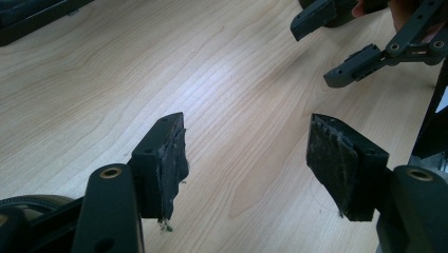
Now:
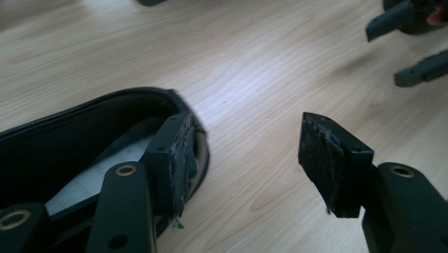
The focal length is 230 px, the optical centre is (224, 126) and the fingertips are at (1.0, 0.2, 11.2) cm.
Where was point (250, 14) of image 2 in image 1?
[148, 34]
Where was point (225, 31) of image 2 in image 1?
[117, 61]
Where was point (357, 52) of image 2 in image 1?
[285, 54]
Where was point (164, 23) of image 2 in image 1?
[28, 66]
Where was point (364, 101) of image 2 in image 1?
[297, 110]
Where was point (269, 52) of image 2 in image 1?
[177, 77]
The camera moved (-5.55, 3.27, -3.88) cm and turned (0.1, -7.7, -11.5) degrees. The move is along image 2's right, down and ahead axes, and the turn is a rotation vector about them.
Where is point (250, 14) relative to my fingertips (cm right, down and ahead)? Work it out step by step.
Match in image 1: (148, 34)
Lens distortion: small
With the camera's turn undone = (148, 34) rotated by (-0.1, 7.7, 11.5) degrees = (200, 27)
Shift in x = 200 - 250 = -50 px
Pixels from centre = 200 - 224 = -24 px
Depth = (focal length * move right - pixels from centre * move ahead) / shift = (230 * (-5.55) - (-24) * (-3.88)) / (-50) = (-1276.5 - 93.12) / (-50) = -1369.62 / (-50) = 27.4 cm
Right of the camera ~ 3.2 cm
Down from the camera ~ -13.5 cm
From the fingertips = (right, down, depth) - fingertips = (3.2, -13.5, 27.4) - (1.0, 0.2, 11.2) = (2.2, -13.7, 16.2) cm
Between the fingers? no
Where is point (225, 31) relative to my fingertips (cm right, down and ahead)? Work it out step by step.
Match in image 1: (117, 61)
Lens distortion: small
With the camera's turn undone = (117, 61) rotated by (-0.1, 7.7, 11.5) degrees = (166, 48)
Shift in x = 166 - 225 = -59 px
Pixels from centre = 166 - 224 = -58 px
Depth = (focal length * move right - pixels from centre * move ahead) / shift = (230 * (-5.55) - (-58) * (-3.88)) / (-59) = (-1276.5 - 225.04) / (-59) = -1501.54 / (-59) = 25.4 cm
Right of the camera = (x - centre x) * depth / focal length = (225 - 224) * 25.4 / 230 = 0.1 cm
Down from the camera = (y - centre y) * depth / focal length = (31 - 126) * 25.4 / 230 = -10.5 cm
From the fingertips = (right, down, depth) - fingertips = (0.1, -10.5, 25.4) - (1.0, 0.2, 11.2) = (-0.9, -10.7, 14.2) cm
Between the fingers? no
